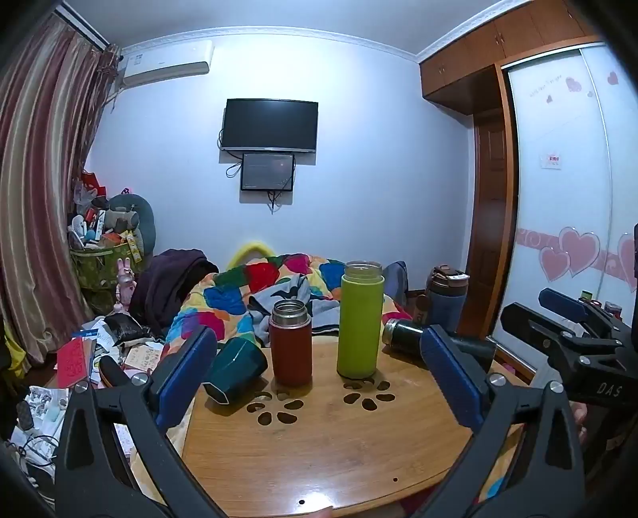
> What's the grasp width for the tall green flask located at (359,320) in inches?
About 2.5 inches.
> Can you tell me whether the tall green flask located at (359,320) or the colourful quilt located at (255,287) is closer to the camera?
The tall green flask.
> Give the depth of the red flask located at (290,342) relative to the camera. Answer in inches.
About 12.5 inches.
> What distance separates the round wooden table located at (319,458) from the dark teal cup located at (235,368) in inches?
About 6.3 inches.
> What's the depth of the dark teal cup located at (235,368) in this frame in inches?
About 11.5 inches.
